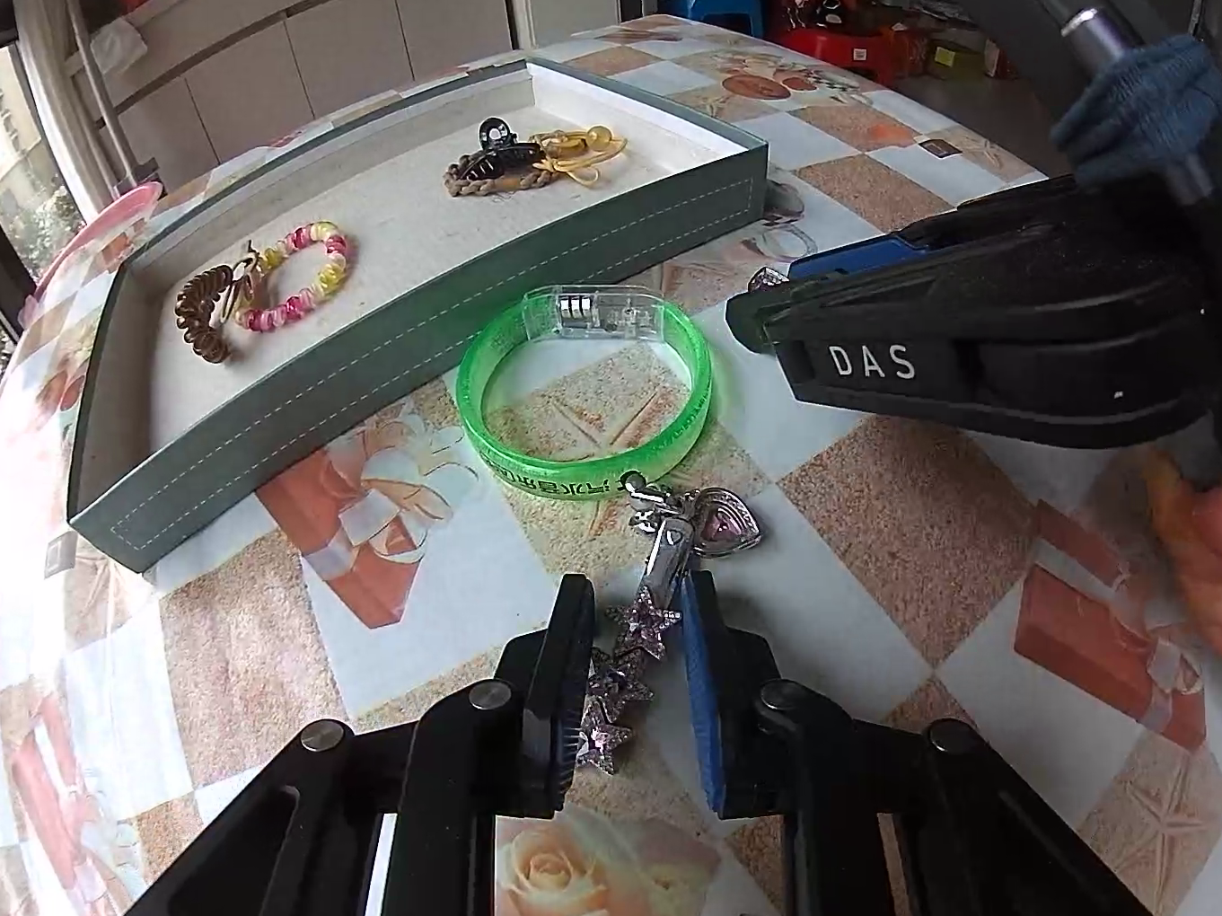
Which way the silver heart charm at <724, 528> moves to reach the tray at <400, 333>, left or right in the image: left.
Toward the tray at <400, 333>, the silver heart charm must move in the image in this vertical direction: up.
